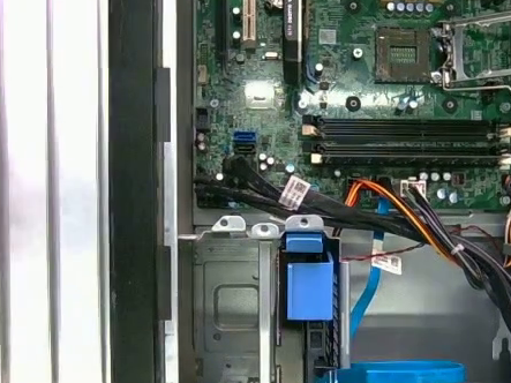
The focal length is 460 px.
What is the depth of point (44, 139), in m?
0.36
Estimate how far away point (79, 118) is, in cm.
36.0
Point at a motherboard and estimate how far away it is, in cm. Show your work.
Position in the image: (328, 58)
Edges: (196, 84), (502, 84)
Apparent size = 502 - 196 = 306 px
Physical size: about 23.2 cm
Distance from the camera = focal length * physical size / apparent size = 460 * 23.2 / 306 = 34.9 cm
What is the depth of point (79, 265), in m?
0.36
